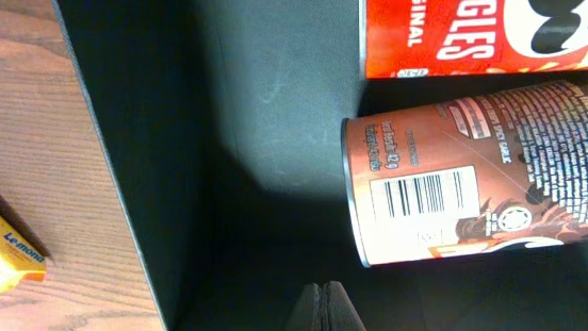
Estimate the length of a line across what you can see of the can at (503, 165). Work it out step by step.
Real size ≈ 5.9 cm
Endpoints: (496, 92), (511, 248)
Size in pixels = √((511 - 496)² + (248 - 92)²) = 157 px
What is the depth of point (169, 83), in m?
0.160
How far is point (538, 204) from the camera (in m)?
0.119
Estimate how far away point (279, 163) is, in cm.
20.0
